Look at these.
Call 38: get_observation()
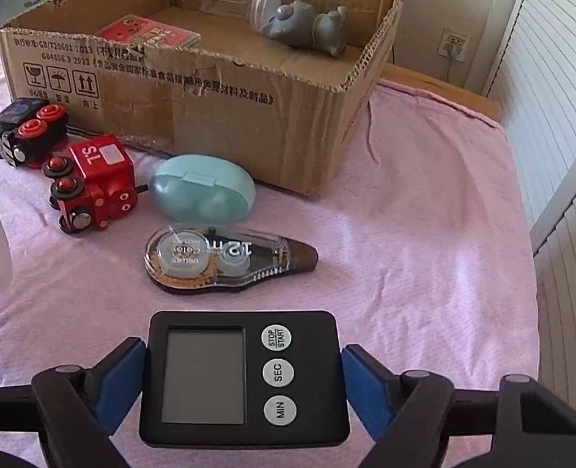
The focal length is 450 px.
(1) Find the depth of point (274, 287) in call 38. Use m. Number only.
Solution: 0.229
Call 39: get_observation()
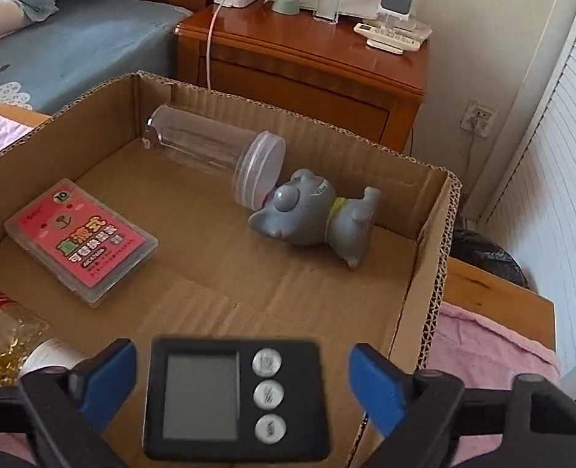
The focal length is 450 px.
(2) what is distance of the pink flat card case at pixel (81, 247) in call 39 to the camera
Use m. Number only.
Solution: 0.241
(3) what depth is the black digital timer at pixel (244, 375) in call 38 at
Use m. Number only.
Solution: 0.129
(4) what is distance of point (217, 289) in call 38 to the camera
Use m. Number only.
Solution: 0.221
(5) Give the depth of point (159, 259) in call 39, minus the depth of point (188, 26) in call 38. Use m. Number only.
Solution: -0.152
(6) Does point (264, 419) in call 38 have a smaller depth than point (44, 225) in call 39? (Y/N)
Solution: Y.
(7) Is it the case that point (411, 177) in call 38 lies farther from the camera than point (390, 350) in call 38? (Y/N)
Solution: Y.
